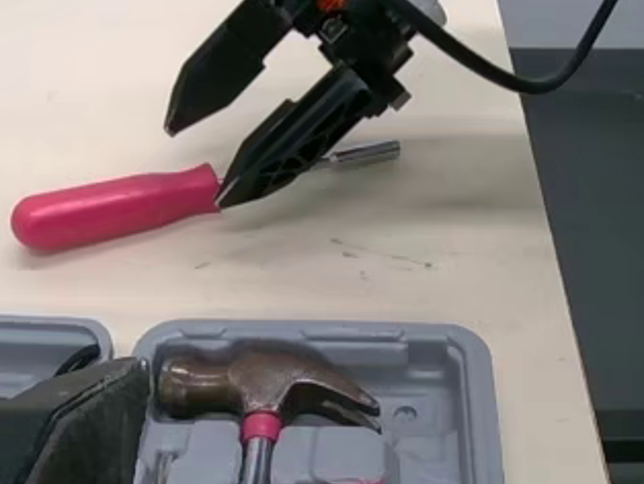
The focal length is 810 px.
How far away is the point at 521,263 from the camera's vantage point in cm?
32.8

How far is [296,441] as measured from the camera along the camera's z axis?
0.801 feet

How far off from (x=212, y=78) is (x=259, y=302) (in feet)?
0.329

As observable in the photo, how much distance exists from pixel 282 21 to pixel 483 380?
16.6cm

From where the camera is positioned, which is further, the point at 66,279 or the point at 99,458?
the point at 66,279

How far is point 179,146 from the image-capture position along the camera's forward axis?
1.316ft

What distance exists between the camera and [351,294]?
31.8 cm

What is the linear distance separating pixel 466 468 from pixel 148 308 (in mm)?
142

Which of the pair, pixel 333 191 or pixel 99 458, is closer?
pixel 99 458

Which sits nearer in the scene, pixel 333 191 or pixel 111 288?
pixel 111 288

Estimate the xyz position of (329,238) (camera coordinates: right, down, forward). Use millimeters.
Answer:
(4, -1, 344)

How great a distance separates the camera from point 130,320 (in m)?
0.312

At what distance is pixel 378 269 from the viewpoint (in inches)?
12.92

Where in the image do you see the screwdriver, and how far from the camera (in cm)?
(113, 199), 34.0 cm

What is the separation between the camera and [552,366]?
287 mm

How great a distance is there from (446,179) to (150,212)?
133 mm

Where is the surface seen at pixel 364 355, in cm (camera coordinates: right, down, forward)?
(1.5, 3.8, 26.9)

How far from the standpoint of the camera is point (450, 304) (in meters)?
0.311
